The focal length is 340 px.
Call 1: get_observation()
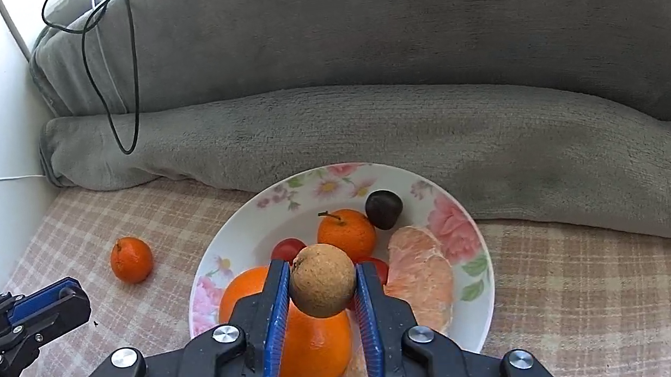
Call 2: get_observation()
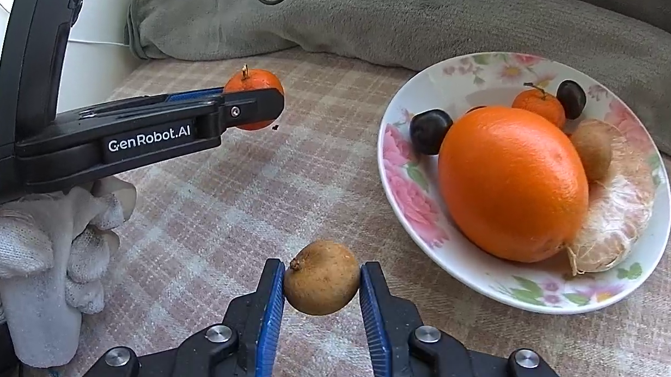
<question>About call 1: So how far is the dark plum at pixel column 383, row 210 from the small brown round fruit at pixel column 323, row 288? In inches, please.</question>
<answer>Close to 4.0 in.</answer>
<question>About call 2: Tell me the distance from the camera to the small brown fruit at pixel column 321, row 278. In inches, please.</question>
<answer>Somewhere near 4.2 in.</answer>
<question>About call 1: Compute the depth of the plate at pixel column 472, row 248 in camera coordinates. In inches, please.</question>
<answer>It's about 6.8 in away.</answer>
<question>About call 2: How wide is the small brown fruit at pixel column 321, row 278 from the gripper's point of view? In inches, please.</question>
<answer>Maybe 1.1 in.</answer>
